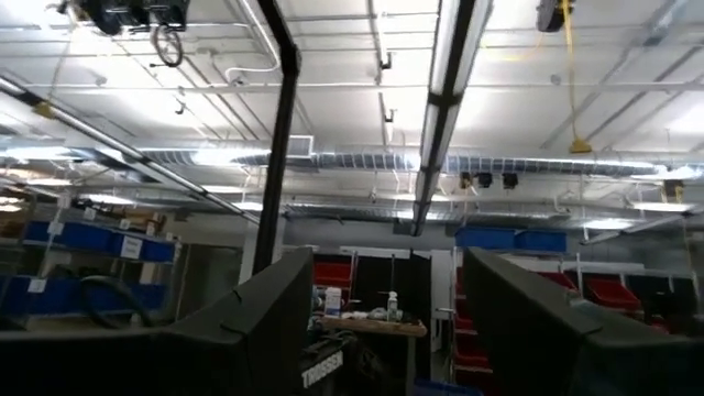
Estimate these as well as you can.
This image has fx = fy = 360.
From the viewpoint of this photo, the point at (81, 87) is 12 ft away.
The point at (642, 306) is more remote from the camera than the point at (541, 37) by 5 ft.
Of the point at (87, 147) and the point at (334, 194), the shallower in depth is the point at (87, 147).
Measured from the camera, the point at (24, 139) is 14 ft away.
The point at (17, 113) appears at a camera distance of 13 ft.
